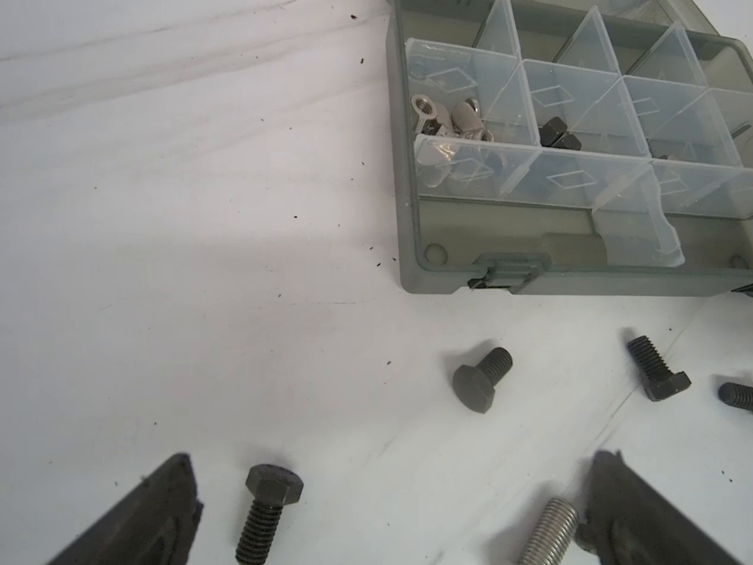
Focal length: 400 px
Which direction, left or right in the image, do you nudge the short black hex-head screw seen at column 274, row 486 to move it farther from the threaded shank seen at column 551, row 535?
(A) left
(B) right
A
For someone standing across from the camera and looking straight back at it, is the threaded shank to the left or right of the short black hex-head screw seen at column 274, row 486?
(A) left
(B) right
A
